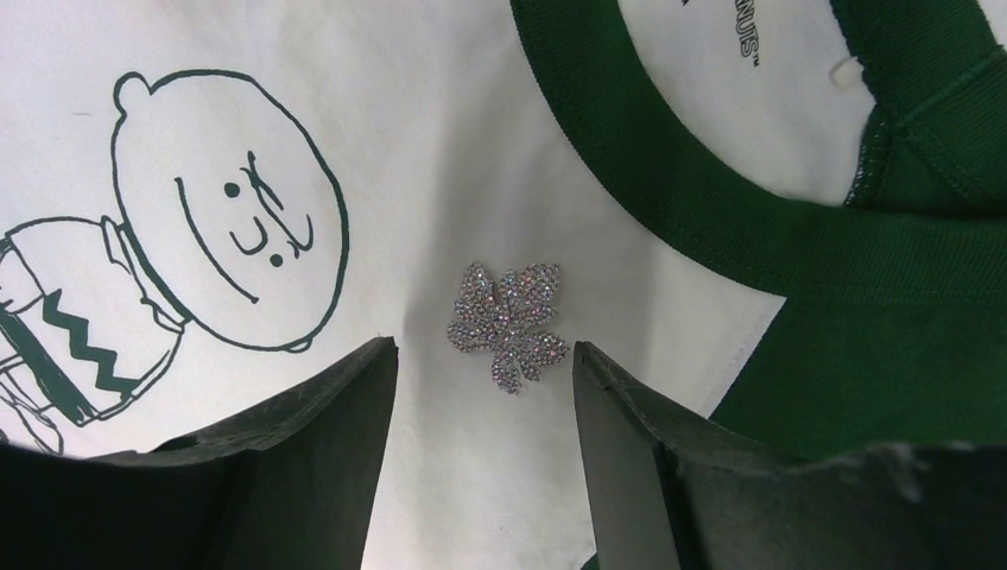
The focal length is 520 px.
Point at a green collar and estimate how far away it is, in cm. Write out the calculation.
Location: (809, 252)
Opposite edges: (528, 59), (962, 302)
Apparent size = √((962 - 528)² + (302 - 59)²) = 497 px
Actual size ≈ 12.7 cm
Distance from the camera = focal length × actual size / apparent size = 520 × 12.7 / 497 = 13.3 cm
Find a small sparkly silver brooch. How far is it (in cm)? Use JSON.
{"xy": [501, 309], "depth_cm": 15.9}
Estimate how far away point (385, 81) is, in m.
0.143
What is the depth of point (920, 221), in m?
0.125
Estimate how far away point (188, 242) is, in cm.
17.9
